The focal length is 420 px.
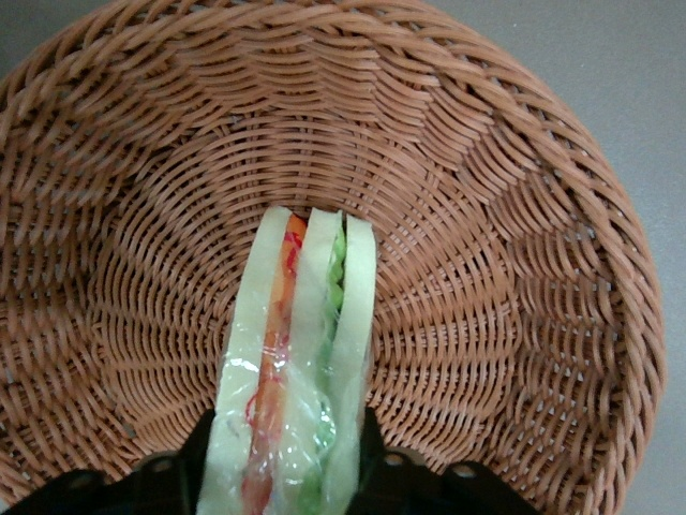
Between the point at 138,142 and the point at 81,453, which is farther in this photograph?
the point at 81,453

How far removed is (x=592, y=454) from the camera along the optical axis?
6.48 inches

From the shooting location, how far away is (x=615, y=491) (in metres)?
0.163

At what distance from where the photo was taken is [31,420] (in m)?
0.201

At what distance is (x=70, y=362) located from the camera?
0.216 meters

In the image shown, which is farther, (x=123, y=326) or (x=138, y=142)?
(x=123, y=326)

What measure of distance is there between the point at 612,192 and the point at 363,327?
0.094 m

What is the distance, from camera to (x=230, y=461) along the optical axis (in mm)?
123

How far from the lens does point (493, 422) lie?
0.207 metres

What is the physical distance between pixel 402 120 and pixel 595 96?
0.087 meters

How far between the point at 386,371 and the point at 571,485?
0.089 meters

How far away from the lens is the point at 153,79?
0.154 m

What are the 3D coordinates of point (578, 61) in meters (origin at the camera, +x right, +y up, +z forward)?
(0.098, 0.085, 0.175)

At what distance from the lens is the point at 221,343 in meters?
0.213

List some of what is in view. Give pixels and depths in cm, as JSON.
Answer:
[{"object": "sandwich", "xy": [295, 376], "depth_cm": 13.7}, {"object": "basket", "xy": [515, 215], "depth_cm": 16.7}]

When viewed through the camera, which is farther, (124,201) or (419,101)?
(124,201)

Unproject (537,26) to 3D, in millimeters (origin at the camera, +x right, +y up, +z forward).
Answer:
(80, 99, 173)

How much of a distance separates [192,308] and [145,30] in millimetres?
124
